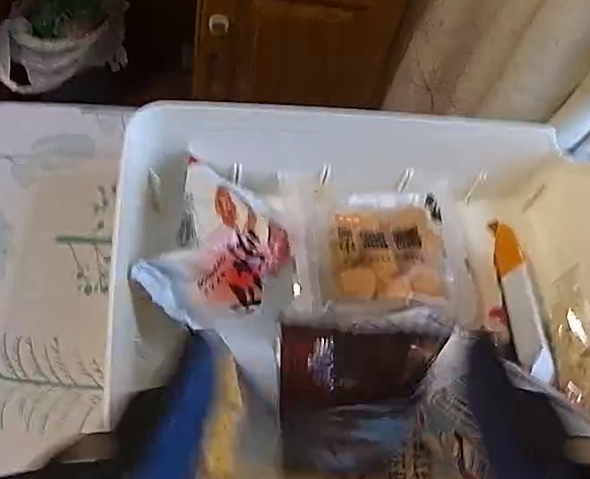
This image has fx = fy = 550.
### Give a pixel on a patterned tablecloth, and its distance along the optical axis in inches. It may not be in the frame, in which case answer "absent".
(14, 279), 12.7 inches

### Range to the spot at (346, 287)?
12.7 inches

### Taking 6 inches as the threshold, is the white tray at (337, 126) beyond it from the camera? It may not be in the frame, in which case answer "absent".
yes

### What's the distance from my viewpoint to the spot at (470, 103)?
22.3 inches

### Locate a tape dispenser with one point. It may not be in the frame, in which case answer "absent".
absent

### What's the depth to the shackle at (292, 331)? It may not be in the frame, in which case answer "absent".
absent

